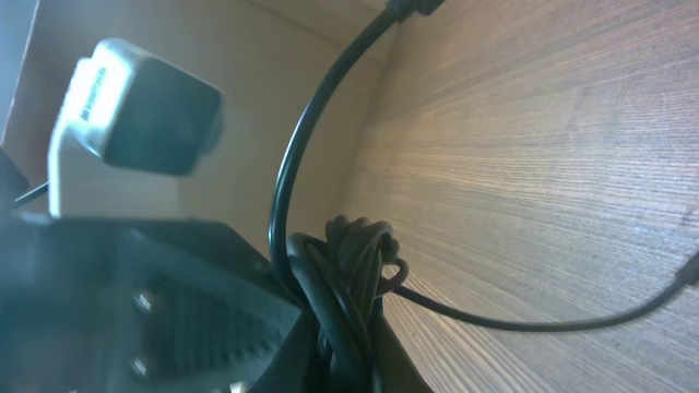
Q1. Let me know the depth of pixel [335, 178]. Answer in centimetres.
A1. 88.2

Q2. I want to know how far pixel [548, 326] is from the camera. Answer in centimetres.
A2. 25.5

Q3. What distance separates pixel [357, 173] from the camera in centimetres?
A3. 80.7

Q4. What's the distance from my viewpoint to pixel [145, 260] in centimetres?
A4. 11.4

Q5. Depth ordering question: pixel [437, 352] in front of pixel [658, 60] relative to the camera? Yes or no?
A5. no

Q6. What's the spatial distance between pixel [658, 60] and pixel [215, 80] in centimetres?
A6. 76.9

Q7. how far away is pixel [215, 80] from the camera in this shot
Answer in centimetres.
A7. 79.4

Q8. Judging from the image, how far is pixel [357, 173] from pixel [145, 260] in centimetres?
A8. 70.2

